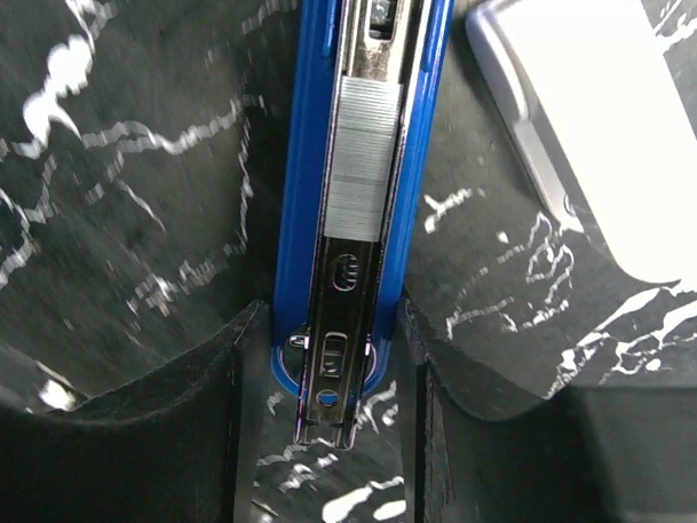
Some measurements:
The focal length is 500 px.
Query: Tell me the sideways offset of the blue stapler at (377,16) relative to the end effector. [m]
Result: Roughly 0.011 meters right.
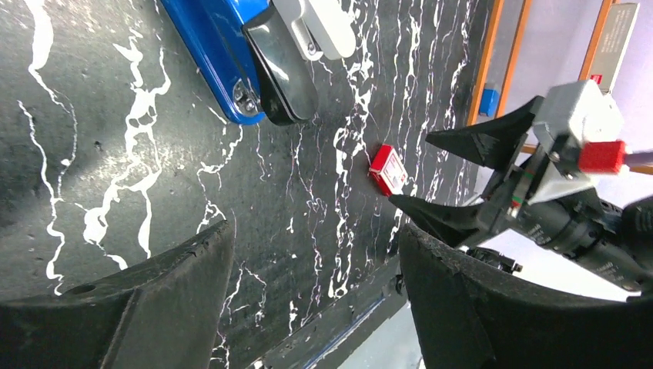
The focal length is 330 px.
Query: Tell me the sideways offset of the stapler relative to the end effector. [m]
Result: Roughly 0.031 meters left.
